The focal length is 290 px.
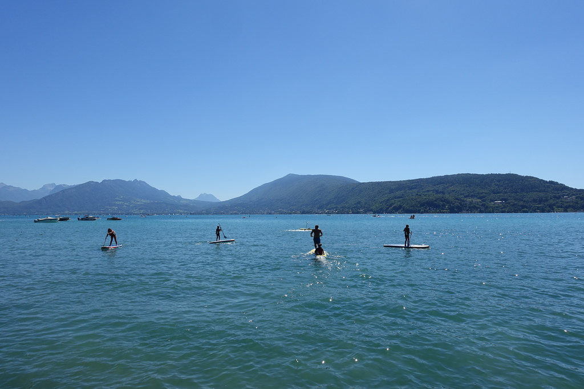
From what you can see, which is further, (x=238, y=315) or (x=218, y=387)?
(x=238, y=315)

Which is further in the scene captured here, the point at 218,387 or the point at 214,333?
the point at 214,333

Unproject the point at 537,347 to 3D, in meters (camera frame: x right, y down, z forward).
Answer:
(9.12, 5.70, 10.95)

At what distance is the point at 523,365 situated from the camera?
9.67m

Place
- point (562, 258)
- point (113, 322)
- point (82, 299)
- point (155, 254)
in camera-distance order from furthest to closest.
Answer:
point (155, 254), point (562, 258), point (82, 299), point (113, 322)

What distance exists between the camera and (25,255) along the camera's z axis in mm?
38469

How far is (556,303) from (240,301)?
1742 cm

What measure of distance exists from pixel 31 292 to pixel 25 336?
930 centimetres

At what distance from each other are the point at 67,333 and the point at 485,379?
1592 cm

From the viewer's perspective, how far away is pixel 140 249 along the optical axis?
44719mm

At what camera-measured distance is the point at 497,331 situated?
12328 millimetres

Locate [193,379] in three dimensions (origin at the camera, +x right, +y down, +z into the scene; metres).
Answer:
(-3.00, 5.64, 8.97)

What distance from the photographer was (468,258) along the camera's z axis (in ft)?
106

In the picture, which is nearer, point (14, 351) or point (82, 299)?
point (14, 351)

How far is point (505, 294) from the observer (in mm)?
17828

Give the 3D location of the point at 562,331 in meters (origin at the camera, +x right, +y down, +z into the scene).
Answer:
(11.35, 5.76, 12.35)

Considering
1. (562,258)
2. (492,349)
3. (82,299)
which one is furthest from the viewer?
(562,258)

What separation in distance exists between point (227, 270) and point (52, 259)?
2318 centimetres

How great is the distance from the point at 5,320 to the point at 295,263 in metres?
21.1

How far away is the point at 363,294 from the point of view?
17969 mm

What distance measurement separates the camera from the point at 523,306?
15.5 metres

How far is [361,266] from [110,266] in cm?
2481

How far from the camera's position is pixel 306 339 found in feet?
38.5
